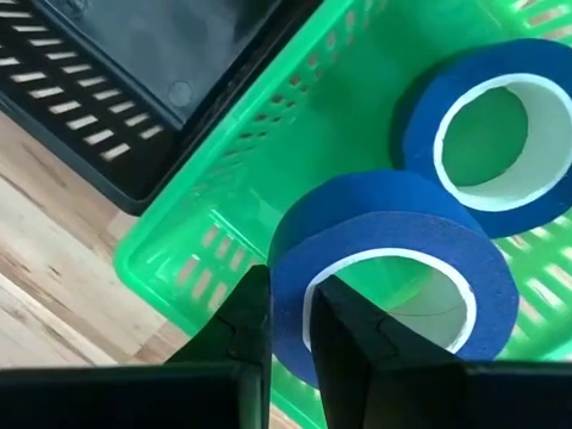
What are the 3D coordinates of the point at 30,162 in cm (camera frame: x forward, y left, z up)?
(16.0, 11.3, 2.3)

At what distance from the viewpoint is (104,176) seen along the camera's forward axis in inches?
4.11

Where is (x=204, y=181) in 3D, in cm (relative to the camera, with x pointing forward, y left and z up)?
(11.4, 2.5, 1.0)

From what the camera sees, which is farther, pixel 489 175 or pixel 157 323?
pixel 157 323

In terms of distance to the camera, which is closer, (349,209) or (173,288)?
(349,209)

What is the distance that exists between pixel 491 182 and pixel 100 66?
0.15 meters

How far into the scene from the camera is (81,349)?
191 mm

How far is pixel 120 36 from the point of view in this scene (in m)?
0.14

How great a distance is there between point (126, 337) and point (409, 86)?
0.17 m

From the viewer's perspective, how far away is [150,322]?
18.3cm

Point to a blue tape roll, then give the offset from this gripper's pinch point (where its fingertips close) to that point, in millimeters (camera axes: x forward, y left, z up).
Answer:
(391, 268), offset (52, -41, -3)

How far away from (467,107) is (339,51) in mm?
51

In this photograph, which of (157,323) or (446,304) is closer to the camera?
(446,304)

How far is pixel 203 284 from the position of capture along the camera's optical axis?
5.07 inches

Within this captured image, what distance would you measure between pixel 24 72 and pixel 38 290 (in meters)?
0.12

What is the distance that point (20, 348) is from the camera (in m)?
0.19

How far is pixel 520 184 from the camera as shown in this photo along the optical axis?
0.446ft

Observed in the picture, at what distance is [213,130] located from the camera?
9.5 centimetres
